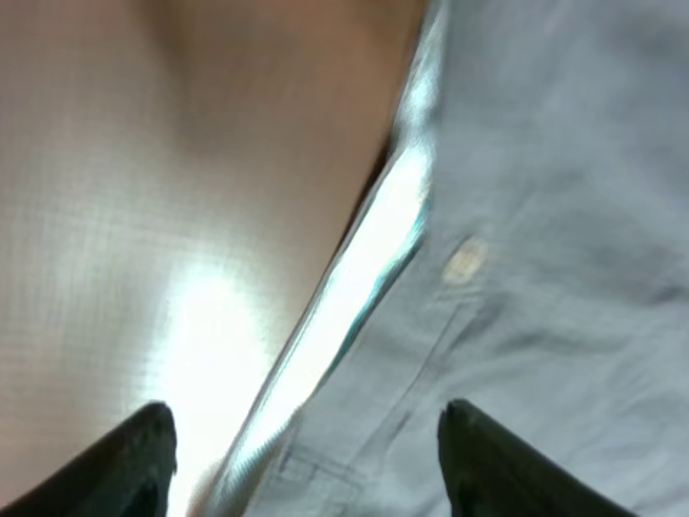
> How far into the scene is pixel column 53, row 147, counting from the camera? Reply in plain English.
Pixel column 53, row 147 sits about 14.5 cm away.
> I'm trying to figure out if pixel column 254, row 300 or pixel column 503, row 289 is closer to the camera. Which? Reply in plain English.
Pixel column 254, row 300 is nearer the lens.
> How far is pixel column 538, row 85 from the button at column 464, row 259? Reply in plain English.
Estimated: 7.6 cm.
